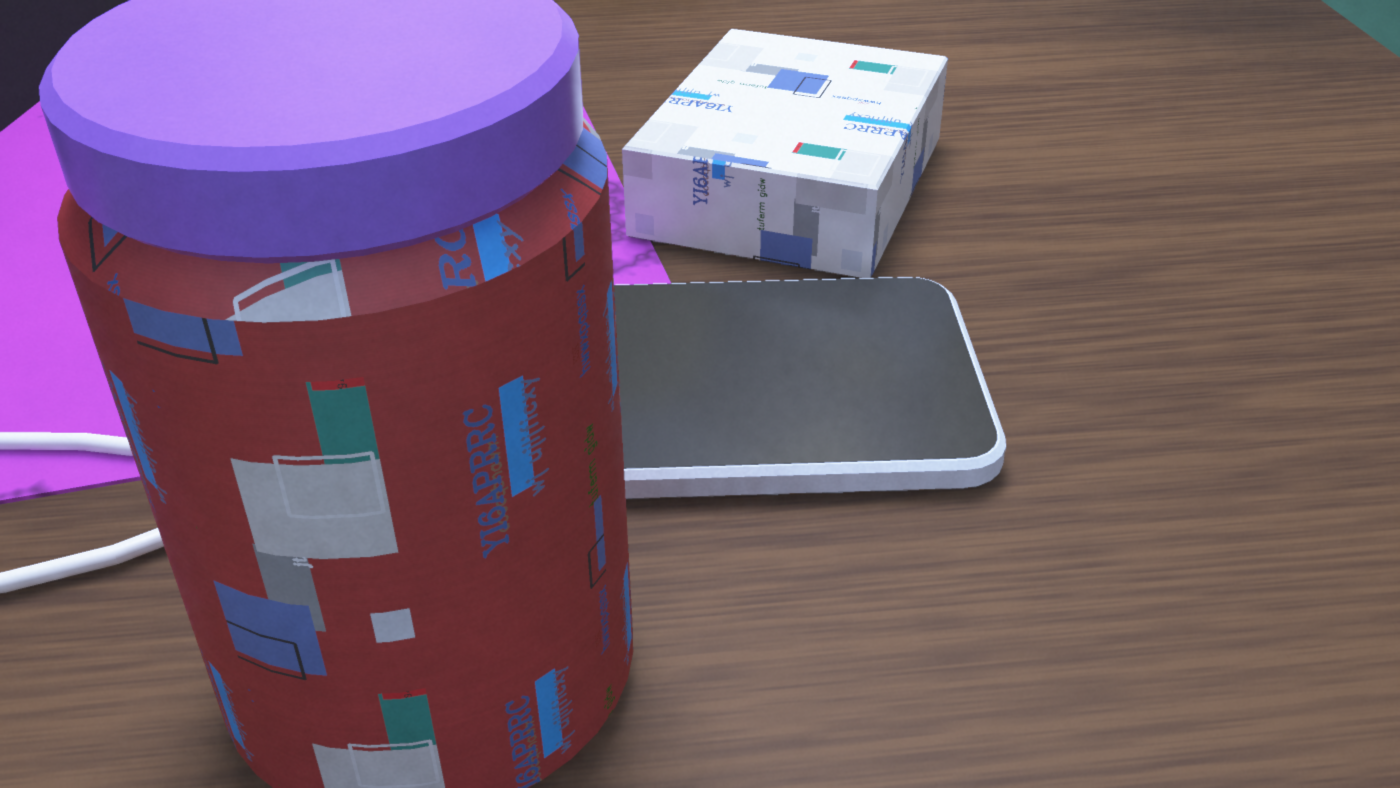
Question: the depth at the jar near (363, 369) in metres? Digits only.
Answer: 0.159

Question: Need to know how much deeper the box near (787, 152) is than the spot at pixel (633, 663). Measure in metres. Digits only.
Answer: 0.104

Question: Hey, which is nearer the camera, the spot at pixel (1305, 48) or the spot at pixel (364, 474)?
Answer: spot at pixel (364, 474)

